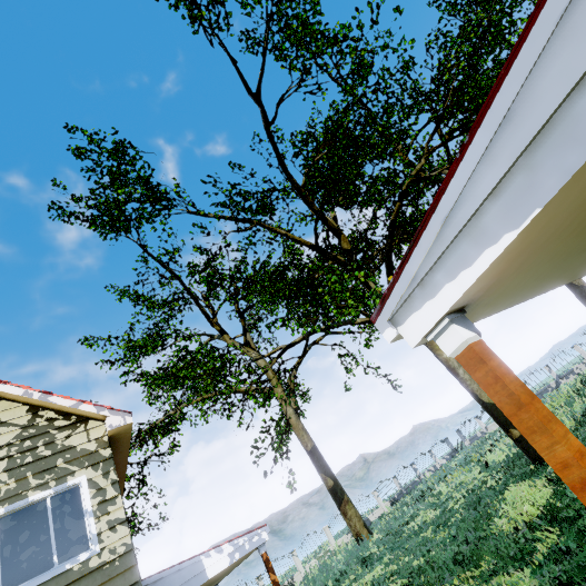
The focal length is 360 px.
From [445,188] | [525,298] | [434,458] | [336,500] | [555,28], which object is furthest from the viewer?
[434,458]

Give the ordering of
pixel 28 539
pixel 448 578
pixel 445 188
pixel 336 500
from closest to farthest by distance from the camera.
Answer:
pixel 445 188
pixel 28 539
pixel 448 578
pixel 336 500

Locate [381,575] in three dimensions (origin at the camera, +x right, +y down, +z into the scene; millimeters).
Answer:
(3382, 10448, 14020)

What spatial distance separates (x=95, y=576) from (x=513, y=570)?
301 inches

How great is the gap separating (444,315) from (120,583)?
7.81 metres

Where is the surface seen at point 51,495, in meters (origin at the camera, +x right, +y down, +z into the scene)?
(-4.53, 3.77, 7.20)

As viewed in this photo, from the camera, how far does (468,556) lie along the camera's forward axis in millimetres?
8796

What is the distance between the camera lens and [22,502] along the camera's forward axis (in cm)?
698

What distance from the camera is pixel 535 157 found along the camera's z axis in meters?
1.44

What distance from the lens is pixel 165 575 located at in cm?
855

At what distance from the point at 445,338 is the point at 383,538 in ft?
74.8

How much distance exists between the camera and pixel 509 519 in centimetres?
968

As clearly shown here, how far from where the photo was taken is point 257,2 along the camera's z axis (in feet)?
38.5

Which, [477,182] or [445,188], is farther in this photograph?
[445,188]

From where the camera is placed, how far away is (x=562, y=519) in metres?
7.59

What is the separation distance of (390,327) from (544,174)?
45.4 inches

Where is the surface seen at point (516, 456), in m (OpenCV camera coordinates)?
(10.47, 7.51, 16.83)

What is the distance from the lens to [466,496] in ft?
53.8

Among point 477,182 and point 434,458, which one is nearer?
point 477,182

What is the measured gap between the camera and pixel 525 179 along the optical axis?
1.48 metres

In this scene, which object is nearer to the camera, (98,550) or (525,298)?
(525,298)

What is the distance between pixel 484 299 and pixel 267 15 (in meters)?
14.5

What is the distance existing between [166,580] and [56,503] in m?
3.22
